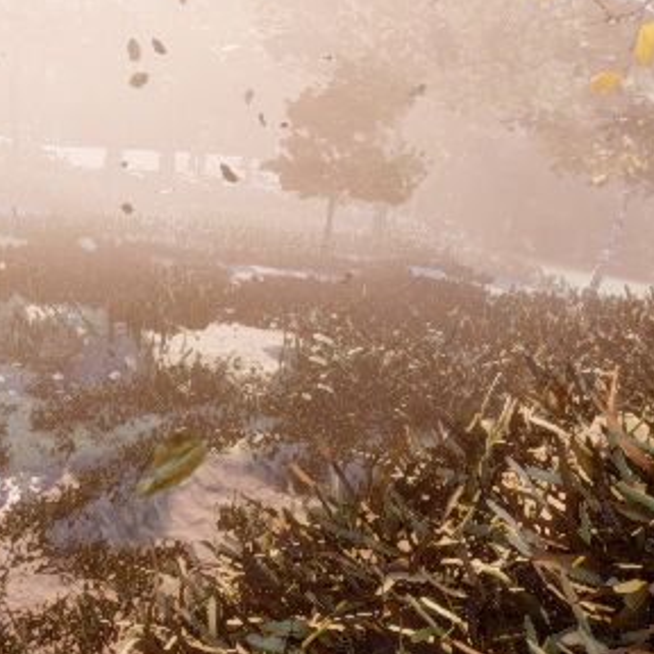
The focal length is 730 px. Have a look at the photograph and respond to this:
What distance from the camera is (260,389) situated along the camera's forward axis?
646 inches

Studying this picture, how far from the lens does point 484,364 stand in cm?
1720

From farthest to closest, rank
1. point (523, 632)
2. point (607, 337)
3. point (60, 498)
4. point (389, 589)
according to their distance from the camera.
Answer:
point (607, 337), point (60, 498), point (389, 589), point (523, 632)

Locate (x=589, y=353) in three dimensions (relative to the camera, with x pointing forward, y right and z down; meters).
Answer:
(18.11, 5.98, 0.77)

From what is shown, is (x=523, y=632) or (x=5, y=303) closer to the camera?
(x=523, y=632)

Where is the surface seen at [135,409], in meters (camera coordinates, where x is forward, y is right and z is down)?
(13.53, -3.72, 1.61)

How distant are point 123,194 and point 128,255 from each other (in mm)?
45346

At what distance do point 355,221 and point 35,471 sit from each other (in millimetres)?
64739

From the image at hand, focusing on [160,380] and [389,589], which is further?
[160,380]

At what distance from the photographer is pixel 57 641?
737 centimetres

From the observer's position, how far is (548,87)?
169ft

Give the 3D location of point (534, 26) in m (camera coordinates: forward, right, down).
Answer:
(48.86, 11.77, -17.22)

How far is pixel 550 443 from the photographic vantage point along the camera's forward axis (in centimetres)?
715

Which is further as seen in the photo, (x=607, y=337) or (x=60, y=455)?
(x=607, y=337)

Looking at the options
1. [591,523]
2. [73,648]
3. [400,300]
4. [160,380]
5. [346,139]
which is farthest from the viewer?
[346,139]

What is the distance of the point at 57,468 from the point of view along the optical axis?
12.0 metres

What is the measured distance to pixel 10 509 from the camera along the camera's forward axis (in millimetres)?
10470

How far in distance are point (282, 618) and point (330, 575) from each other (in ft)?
1.97

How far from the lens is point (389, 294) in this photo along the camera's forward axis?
3020cm

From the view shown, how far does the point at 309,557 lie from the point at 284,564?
1.24 m

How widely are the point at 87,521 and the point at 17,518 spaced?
39.8 inches

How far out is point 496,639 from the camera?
4882 mm

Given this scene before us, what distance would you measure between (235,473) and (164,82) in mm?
77392
